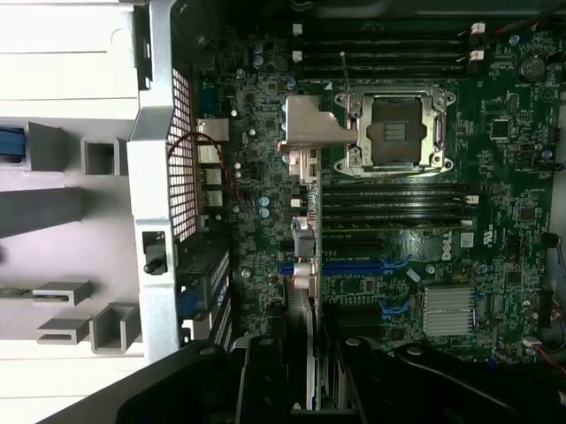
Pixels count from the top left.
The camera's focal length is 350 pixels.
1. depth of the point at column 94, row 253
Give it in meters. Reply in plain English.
From where the picture was taken, the point at column 94, row 253 is about 0.32 m away.
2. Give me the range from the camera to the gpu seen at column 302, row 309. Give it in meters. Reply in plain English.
The range from the camera to the gpu seen at column 302, row 309 is 0.14 m.
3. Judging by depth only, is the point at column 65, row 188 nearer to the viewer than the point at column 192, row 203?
Nope.
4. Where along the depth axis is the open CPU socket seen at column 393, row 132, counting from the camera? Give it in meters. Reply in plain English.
As far as I can tell, the open CPU socket seen at column 393, row 132 is 0.29 m from the camera.
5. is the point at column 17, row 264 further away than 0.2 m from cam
Yep.
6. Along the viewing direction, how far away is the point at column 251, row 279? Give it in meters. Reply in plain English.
The picture puts the point at column 251, row 279 at a depth of 0.31 m.
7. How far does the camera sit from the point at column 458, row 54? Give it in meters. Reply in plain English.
The depth of the point at column 458, row 54 is 0.28 m.
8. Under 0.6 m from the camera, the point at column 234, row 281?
Yep.
